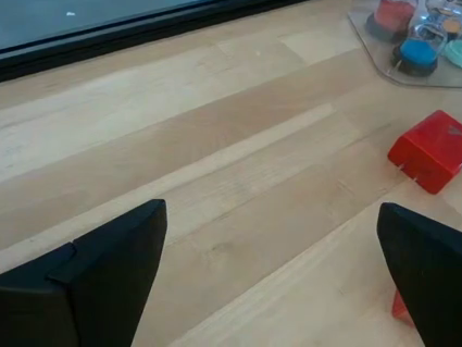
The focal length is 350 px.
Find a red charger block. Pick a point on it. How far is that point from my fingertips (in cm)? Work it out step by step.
Where the fingertips would meet: at (270, 216), depth ≈ 11.0 cm
Red charger block: at (434, 149), depth ≈ 25.6 cm
Ahead = object depth − fingertip depth = 25.6 − 11.0 = 14.6 cm
Right of the fingertips ≈ 13.3 cm
Down from the fingertips ≈ -2.3 cm
Distance = √(ahead² + right² + down²) = √(14.6² + 13.3² + (-2.3)²) = 19.9 cm
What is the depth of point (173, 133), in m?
0.269
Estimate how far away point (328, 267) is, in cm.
21.6
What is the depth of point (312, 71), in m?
0.340
